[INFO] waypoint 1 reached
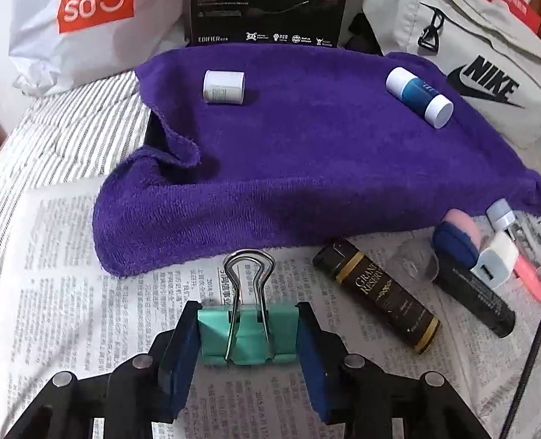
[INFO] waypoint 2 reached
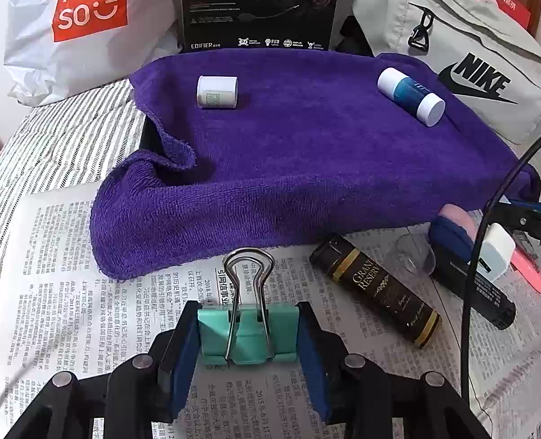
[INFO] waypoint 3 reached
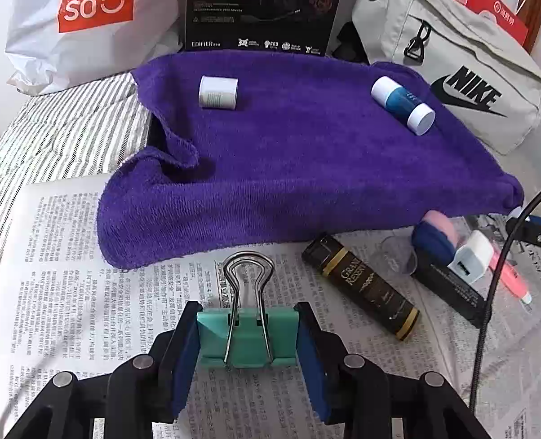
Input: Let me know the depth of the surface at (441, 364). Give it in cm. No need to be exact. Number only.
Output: 12
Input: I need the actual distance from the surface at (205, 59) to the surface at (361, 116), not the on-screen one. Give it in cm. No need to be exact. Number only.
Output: 17
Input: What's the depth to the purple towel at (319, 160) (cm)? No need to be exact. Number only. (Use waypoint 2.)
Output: 19
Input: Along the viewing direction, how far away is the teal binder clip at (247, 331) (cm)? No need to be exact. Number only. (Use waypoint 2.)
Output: 10
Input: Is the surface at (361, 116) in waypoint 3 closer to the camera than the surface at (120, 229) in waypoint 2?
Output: Nope
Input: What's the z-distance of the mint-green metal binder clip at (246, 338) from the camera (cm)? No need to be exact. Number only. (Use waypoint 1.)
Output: 10
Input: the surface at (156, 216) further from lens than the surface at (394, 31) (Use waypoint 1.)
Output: Nope
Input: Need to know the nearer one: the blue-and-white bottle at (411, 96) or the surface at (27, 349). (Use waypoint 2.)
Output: surface at (27, 349)
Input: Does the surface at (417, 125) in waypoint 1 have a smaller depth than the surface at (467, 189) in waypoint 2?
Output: Nope
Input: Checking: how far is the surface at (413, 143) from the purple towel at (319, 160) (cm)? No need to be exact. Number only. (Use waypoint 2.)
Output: 11
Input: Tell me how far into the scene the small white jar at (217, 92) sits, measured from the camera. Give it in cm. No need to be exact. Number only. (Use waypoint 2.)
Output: 21
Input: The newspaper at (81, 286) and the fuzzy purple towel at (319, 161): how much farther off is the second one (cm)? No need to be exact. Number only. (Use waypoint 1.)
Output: 7
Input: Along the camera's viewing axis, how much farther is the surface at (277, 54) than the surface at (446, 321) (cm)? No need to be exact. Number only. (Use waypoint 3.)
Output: 12
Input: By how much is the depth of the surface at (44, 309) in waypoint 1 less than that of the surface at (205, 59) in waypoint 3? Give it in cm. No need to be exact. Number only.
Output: 14
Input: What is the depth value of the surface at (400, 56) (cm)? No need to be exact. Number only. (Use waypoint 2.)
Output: 30
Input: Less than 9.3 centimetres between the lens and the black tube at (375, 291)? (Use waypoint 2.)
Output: Nope
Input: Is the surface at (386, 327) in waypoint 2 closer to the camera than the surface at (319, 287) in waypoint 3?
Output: Yep
